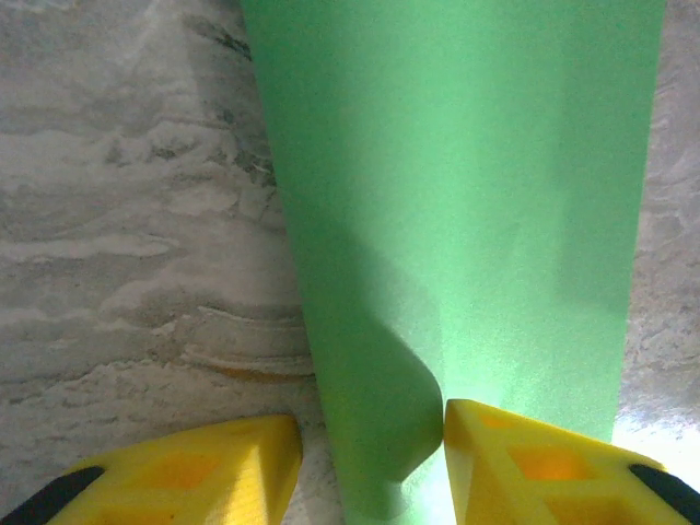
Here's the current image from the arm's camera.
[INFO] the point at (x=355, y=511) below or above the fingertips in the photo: below
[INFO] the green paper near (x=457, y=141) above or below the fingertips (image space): above
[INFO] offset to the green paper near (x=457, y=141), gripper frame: right 0.018 meters; up 0.058 meters; forward 0.014 meters
